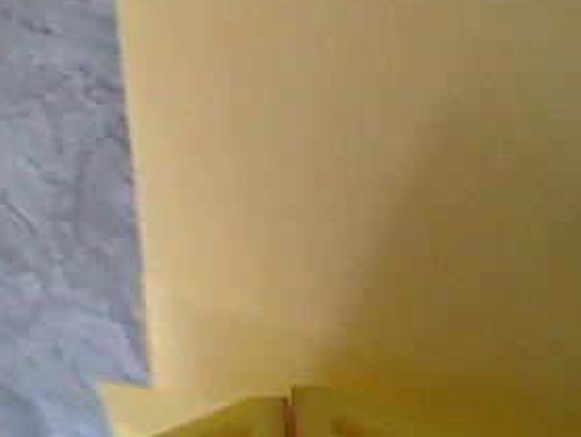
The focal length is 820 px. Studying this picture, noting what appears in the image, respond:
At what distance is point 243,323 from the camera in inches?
4.95

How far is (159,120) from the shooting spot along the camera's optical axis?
12.6 centimetres

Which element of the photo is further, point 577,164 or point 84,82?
point 84,82

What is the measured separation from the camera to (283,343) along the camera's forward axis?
122mm

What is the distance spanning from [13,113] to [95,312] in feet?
0.13

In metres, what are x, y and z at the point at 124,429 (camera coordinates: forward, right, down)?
(0.150, -0.030, 0.037)

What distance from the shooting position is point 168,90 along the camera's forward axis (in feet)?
0.40

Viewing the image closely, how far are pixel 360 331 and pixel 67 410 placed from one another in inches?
2.89

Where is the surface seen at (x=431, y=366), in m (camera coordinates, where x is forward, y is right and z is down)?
(0.108, 0.018, 0.019)

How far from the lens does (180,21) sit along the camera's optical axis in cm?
11.8

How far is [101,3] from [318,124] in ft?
0.14

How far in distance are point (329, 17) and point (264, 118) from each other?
0.02 metres

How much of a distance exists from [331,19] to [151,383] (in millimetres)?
73

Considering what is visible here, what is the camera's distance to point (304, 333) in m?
0.12

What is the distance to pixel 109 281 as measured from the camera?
0.470ft

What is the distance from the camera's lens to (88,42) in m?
0.13

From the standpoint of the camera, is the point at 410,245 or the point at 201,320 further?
the point at 201,320

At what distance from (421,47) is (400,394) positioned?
4.6cm

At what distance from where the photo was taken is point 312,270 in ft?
0.38

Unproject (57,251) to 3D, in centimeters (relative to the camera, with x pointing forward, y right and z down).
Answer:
(15.0, -4.2, 0.6)
